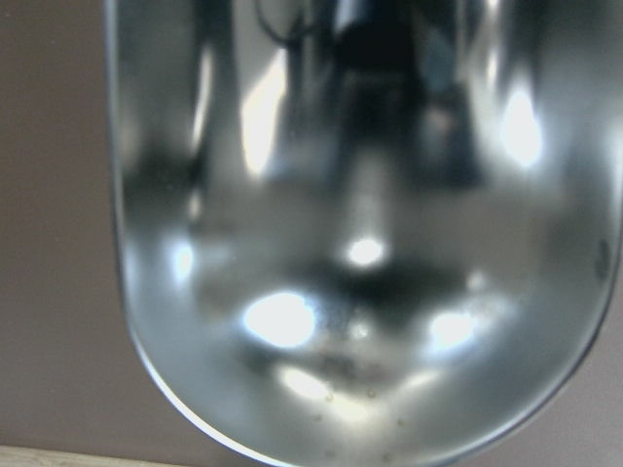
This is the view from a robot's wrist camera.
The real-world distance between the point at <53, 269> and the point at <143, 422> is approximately 13.1 cm.
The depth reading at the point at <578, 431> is 28.5 cm.
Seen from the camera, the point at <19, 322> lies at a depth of 29.2 cm.
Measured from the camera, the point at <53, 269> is 26.9 cm away.
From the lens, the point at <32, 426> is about 33.9 cm away.
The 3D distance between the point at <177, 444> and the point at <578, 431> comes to 27.3 cm.
